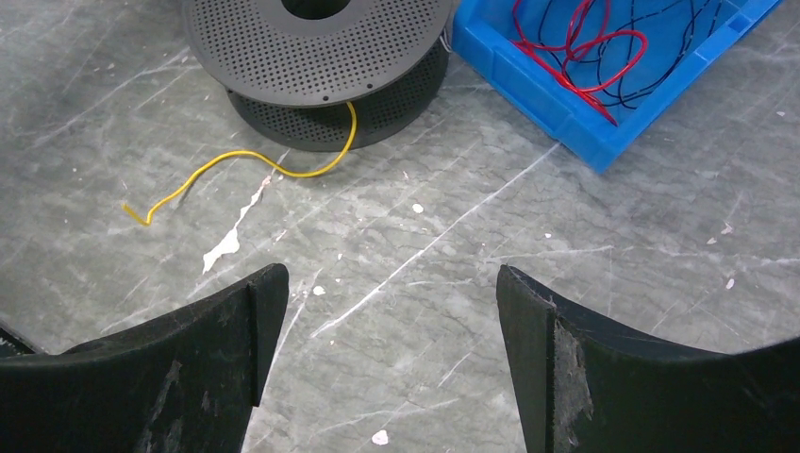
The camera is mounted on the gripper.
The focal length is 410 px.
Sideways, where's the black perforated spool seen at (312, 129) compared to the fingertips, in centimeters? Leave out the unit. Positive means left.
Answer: 7.3
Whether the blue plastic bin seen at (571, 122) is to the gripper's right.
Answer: yes
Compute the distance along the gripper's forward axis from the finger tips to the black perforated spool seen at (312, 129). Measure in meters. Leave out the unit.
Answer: 0.193
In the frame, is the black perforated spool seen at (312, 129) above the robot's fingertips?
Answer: yes
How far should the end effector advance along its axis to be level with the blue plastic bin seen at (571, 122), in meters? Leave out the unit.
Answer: 0.145
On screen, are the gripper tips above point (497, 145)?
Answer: no
